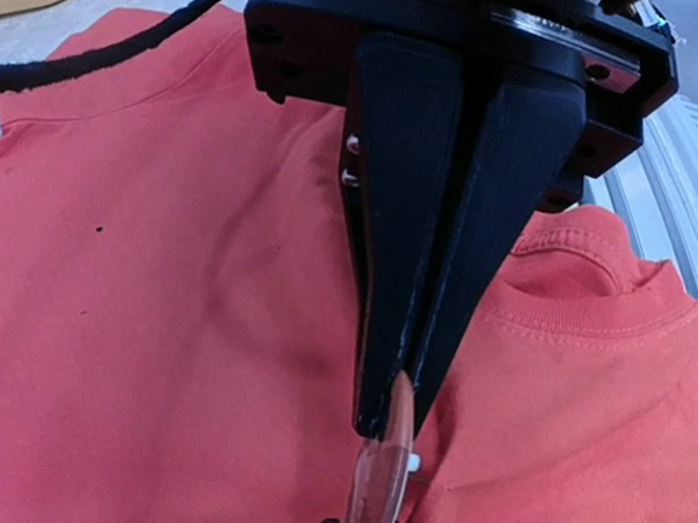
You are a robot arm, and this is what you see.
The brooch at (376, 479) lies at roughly 84 mm from the camera.
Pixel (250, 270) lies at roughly 196 mm from the camera.
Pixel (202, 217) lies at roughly 212 mm from the camera.
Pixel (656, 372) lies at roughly 161 mm from the camera.
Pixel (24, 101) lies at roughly 277 mm from the camera.
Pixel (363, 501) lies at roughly 85 mm from the camera.
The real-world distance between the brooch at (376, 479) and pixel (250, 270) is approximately 125 mm.
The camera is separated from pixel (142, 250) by 203 mm.
